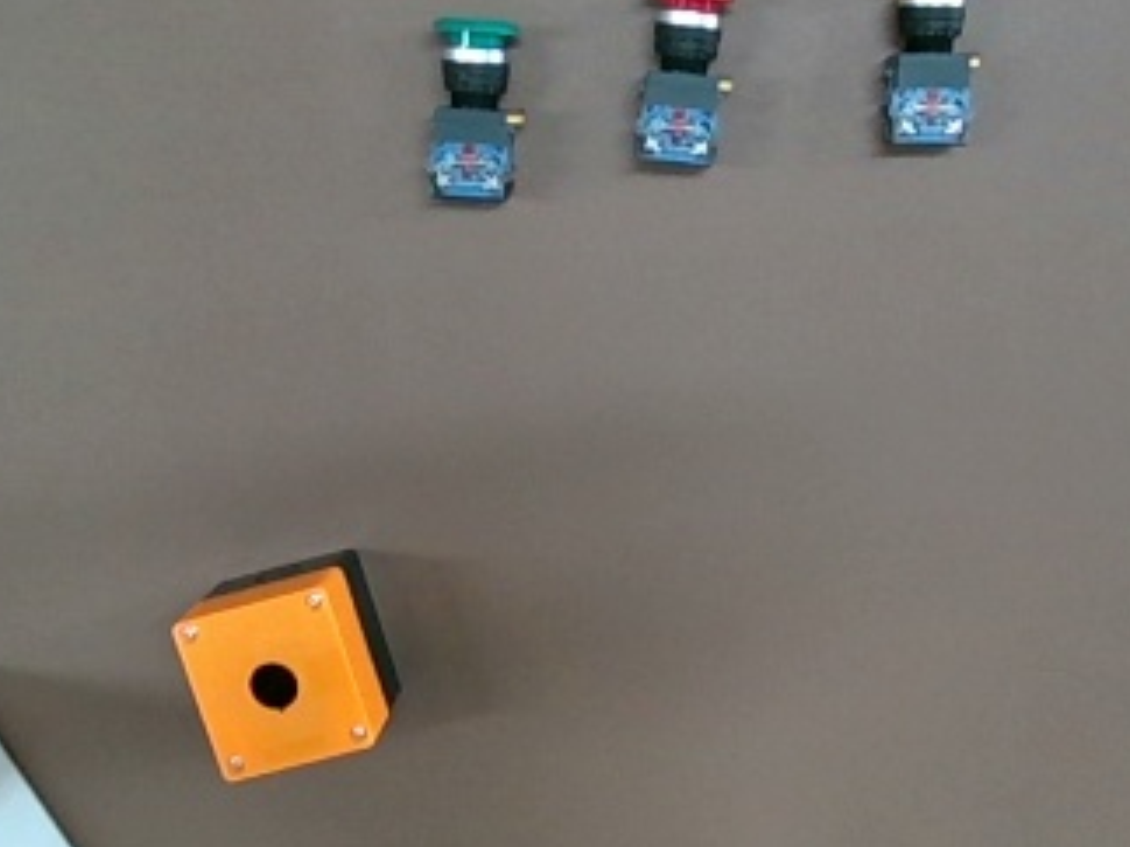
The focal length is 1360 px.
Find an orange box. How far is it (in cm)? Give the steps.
Position in the image: (292, 673)
Edges: (198, 696), (382, 639)
Apparent size = √((382 - 198)² + (696 - 639)²) = 193 px
True size ≈ 8.3 cm
Distance = focal length · true size / apparent size = 1360 · 8.3 / 193 = 58.5 cm
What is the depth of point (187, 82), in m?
0.611
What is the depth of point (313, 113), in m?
0.614
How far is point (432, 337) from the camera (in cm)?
63.3
